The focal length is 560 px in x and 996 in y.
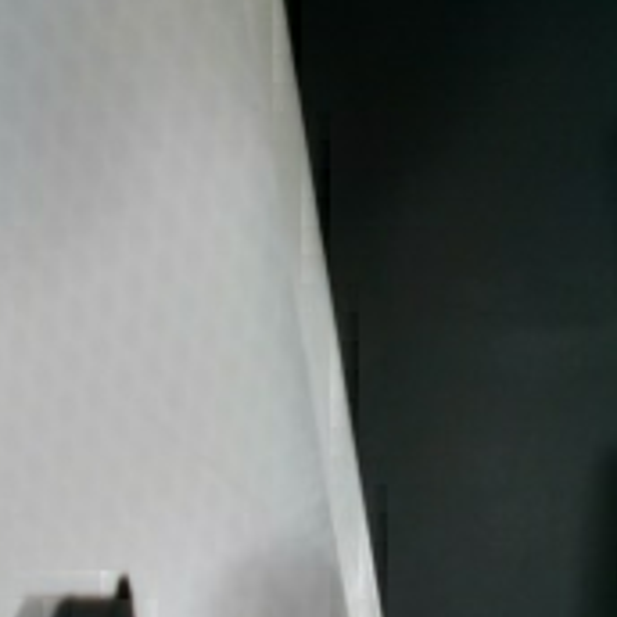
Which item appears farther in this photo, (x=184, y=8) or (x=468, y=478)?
(x=468, y=478)

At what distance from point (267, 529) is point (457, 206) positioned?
0.065 metres

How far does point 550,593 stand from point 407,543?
0.042 m

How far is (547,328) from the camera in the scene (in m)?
0.140

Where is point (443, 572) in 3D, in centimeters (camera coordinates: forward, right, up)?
(14.9, 3.6, -4.0)

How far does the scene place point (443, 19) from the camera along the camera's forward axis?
0.128 m

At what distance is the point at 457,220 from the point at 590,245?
34mm

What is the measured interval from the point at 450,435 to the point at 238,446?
0.175 feet

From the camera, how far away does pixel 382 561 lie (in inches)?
5.79

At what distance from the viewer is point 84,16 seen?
122 millimetres

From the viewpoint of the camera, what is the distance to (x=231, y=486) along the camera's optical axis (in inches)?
5.50

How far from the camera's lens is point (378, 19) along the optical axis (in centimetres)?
12.7

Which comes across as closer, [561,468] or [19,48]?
[19,48]

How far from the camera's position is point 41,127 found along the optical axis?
125mm

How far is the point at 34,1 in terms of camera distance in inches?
4.77

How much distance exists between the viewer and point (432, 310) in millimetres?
138

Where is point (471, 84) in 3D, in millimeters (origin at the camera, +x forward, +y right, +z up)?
(130, 38, 29)

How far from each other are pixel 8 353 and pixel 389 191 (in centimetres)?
8.9

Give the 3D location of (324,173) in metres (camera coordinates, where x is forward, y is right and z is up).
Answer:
(0.132, 0.004, 0.018)

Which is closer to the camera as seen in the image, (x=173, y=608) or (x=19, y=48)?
(x=19, y=48)

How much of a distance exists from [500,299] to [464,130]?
0.026 meters
